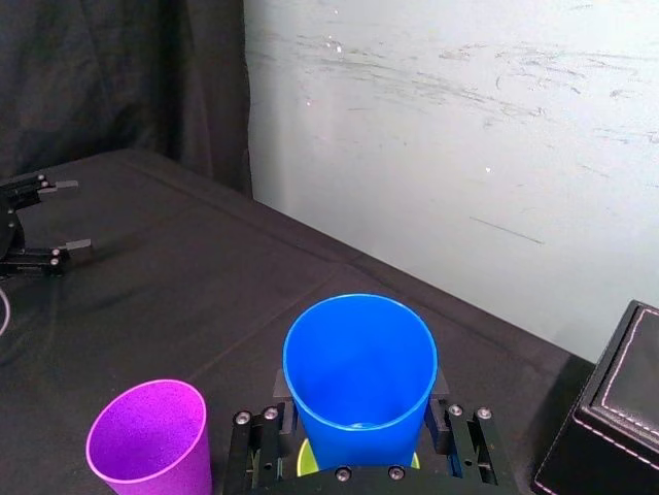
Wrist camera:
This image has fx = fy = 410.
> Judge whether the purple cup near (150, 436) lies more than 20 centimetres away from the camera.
yes
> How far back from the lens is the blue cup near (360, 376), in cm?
19.8 centimetres
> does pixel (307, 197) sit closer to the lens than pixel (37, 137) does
no
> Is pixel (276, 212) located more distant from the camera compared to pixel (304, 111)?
no
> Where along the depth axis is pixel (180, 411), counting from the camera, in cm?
26.6 centimetres
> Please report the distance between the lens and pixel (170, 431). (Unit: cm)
27.6 centimetres
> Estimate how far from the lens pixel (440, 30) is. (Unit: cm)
59.1 centimetres
